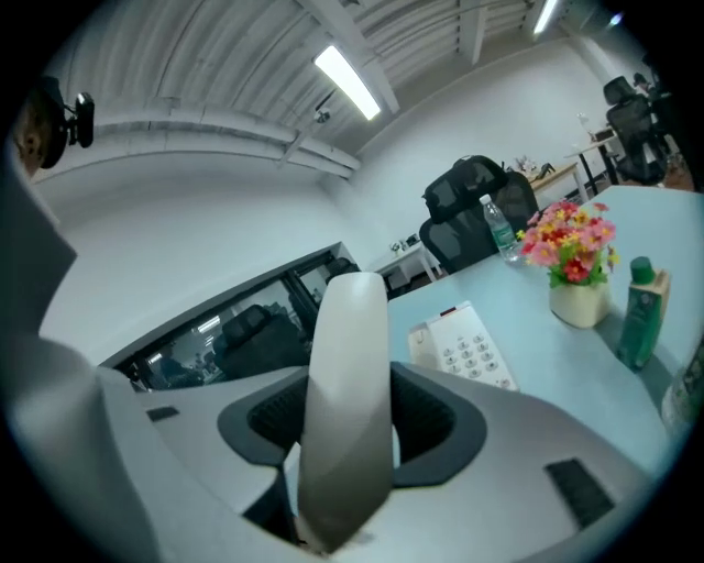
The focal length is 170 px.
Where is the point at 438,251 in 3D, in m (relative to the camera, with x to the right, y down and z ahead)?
(0.374, -0.130, 0.676)

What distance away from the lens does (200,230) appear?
42.96 inches

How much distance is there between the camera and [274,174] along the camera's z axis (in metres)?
2.109

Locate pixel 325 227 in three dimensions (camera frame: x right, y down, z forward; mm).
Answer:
(-419, -813, 2422)

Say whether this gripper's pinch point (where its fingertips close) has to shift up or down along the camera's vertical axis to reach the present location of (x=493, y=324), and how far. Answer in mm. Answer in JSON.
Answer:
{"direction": "down", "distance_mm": 44}

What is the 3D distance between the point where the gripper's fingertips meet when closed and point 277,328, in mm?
1181

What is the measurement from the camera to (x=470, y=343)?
24.7 cm

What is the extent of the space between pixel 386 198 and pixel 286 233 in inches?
72.44

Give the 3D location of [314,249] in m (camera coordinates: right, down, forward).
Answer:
(-0.486, -0.399, 2.031)

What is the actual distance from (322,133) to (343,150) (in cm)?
62.1

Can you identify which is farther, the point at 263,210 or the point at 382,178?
the point at 382,178

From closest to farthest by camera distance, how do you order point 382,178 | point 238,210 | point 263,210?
point 238,210
point 263,210
point 382,178

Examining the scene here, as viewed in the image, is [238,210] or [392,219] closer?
[238,210]

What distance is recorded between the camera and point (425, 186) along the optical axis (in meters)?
2.342

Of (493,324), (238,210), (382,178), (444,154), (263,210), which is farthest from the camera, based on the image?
(382,178)

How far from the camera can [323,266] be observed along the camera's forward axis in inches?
100.12

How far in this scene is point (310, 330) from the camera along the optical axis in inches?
77.02

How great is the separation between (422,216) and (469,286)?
243.7cm

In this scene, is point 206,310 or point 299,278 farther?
point 299,278

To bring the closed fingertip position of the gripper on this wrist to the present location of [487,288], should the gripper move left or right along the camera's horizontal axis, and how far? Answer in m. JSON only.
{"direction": "right", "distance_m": 0.404}

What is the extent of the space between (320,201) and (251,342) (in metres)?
2.465

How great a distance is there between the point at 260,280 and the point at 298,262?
0.532m

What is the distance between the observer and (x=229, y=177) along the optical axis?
1489 mm

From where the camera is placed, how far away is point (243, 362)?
2.990 ft

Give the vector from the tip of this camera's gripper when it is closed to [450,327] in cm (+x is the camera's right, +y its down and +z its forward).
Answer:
(20.5, 4.1, 19.6)

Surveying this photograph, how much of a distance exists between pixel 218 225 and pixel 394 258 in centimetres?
192.3

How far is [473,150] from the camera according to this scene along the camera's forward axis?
70.20 inches
